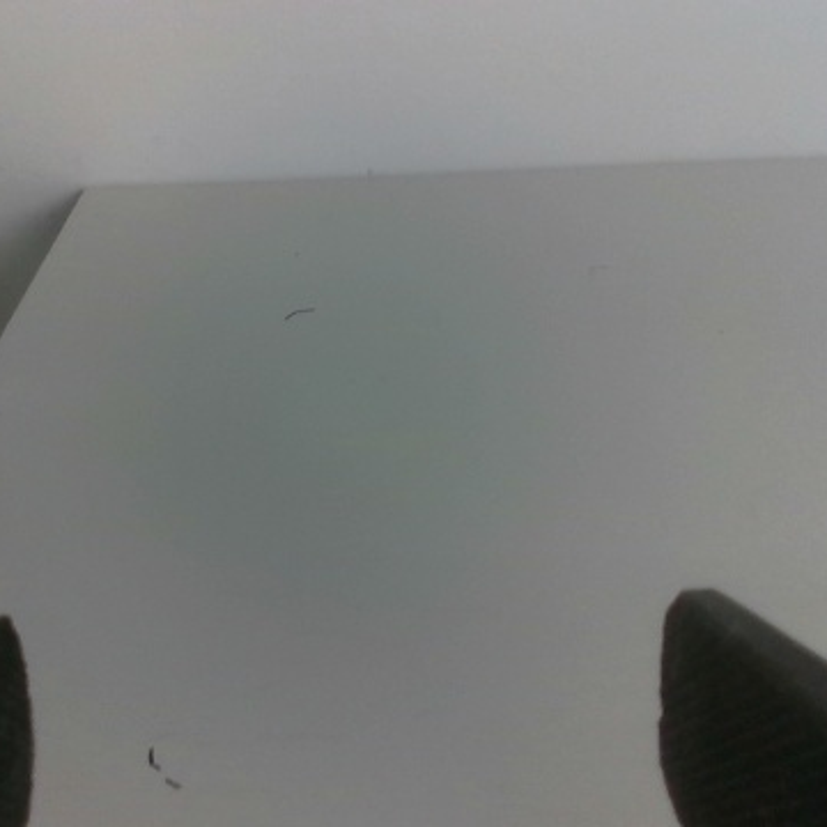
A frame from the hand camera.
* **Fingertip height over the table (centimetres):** 16.3
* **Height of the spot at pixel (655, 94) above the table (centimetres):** 4.3
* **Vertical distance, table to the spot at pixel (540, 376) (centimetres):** 0.0
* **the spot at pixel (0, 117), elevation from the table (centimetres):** 4.6
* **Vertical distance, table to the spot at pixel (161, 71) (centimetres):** 6.9
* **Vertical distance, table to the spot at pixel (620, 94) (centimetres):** 4.4
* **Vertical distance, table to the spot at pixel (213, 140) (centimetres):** 2.7
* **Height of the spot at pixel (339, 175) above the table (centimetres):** 0.0
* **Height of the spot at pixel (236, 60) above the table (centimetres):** 7.3
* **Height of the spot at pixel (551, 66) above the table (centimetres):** 6.2
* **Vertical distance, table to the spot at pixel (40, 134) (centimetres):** 3.5
